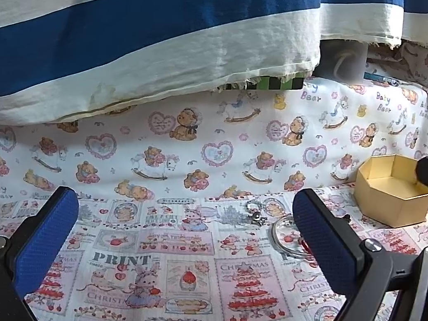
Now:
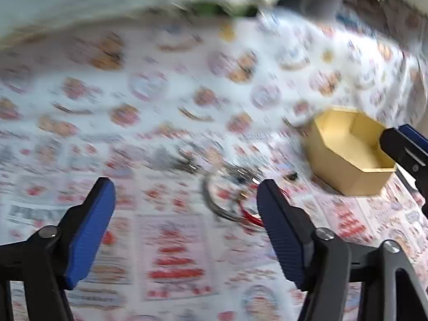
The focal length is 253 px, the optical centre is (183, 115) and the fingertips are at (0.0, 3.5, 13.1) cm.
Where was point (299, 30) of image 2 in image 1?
[335, 93]
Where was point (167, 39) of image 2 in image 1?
[232, 112]
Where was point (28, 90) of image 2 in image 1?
[110, 157]
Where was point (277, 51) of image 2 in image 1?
[320, 114]
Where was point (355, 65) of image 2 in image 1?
[386, 113]
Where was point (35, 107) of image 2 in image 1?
[116, 172]
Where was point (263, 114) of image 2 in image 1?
[315, 171]
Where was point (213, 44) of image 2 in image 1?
[269, 113]
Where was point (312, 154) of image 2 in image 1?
[360, 198]
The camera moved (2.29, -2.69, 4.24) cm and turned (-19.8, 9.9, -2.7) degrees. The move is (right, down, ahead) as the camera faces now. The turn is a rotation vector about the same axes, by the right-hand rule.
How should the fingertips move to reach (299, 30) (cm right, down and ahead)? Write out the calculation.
Same point in image 1: (335, 93)
Lens distortion: too large to triangulate
Estimated depth ≈ 23.1 cm
Right of the camera ≈ 11.9 cm
Down from the camera ≈ -8.7 cm
From the fingertips = (right, down, depth) − fingertips = (11.9, -8.7, 23.1) − (0.0, 3.5, 13.1) = (11.9, -12.2, 10.0) cm
Between the fingers? no
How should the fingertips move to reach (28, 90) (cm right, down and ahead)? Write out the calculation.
Same point in image 1: (110, 157)
Lens distortion: too large to triangulate
Estimated depth ≈ 21.5 cm
Right of the camera ≈ -15.3 cm
Down from the camera ≈ -2.5 cm
From the fingertips = (right, down, depth) − fingertips = (-15.3, -2.5, 21.5) − (0.0, 3.5, 13.1) = (-15.3, -6.0, 8.4) cm
Between the fingers? no
